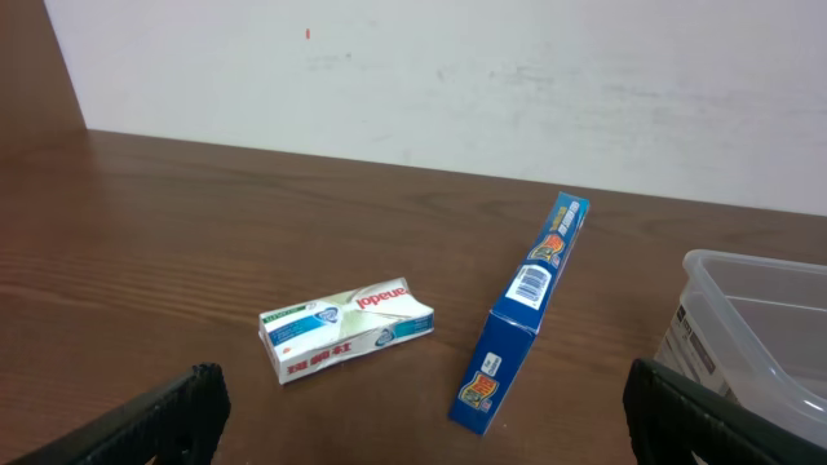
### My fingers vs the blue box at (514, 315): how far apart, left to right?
Right by 5.0 cm.

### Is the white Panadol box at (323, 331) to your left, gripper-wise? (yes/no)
Yes.

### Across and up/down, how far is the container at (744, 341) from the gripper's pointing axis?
Right by 17.3 cm and down by 7.5 cm.

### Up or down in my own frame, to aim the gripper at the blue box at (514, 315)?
Down.

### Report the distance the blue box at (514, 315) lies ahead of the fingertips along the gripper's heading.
Roughly 10.1 cm.

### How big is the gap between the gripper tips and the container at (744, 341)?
Roughly 21.4 cm.

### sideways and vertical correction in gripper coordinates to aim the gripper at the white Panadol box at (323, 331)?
Left by 6.3 cm and down by 11.3 cm.

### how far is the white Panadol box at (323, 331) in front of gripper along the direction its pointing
Roughly 15.6 cm.

